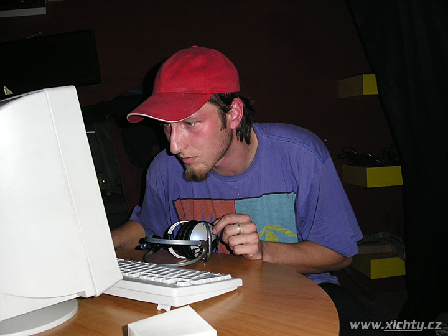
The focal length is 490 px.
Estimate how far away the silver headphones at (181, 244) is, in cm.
110.0
